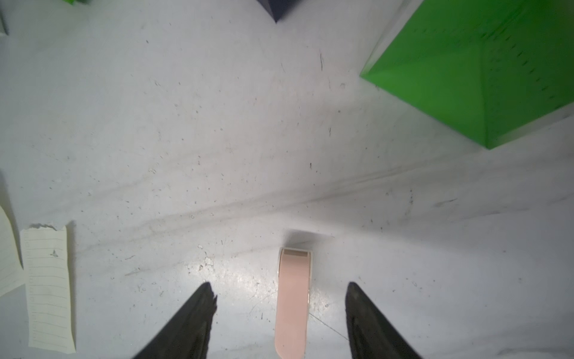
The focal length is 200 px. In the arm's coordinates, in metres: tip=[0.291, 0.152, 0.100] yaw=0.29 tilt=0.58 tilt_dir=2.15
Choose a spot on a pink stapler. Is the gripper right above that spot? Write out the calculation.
Pink stapler: pixel (293, 299)
Where the gripper would land: (294, 259)
Error right in the image ≈ 0.001 m
Error up in the image ≈ -0.026 m
Image right, in the arm's axes = (cos(yaw), sin(yaw)) = (cos(0.29), sin(0.29)) = (0.958, 0.286)
Image up, in the arm's axes = (-sin(yaw), cos(yaw)) = (-0.286, 0.958)
Move = error right × image right + error up × image up = 0.001 × (0.958, 0.286) + (-0.026) × (-0.286, 0.958) = (0.008, -0.025) m
Goal = tip + move = (0.291, 0.152) + (0.008, -0.025) = (0.299, 0.127) m
Distance to move = √(0.008² + (-0.025)²) = 0.026 m
Lined up (within 0.02 m)? 0.026 ≥ 0.02, so no
